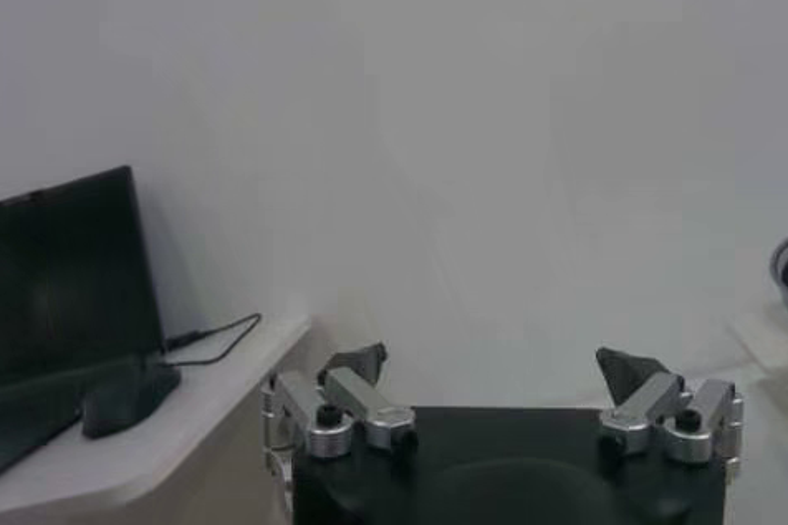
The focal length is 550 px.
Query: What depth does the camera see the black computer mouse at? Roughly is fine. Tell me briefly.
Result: Around 53 cm.
